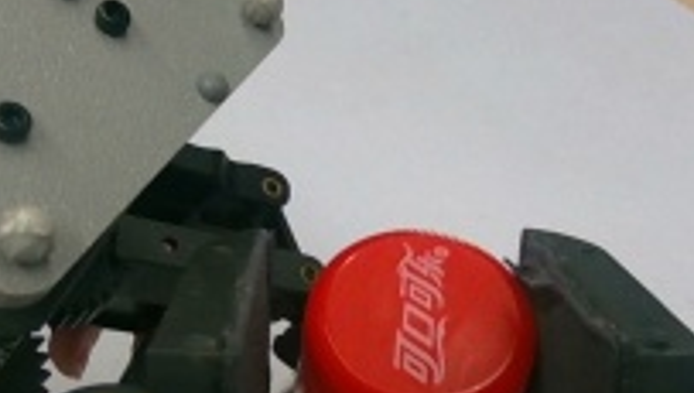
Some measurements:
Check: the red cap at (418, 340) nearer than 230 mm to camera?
Yep

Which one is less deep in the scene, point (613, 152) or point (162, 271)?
It looks like point (162, 271) is nearer.

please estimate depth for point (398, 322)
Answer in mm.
I'd estimate 109 mm.

